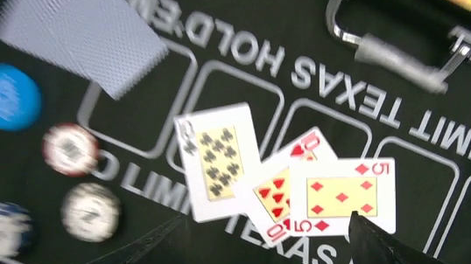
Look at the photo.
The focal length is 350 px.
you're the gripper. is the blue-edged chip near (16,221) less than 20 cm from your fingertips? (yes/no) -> no
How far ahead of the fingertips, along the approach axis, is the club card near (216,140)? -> 126 mm
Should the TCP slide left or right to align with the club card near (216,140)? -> left
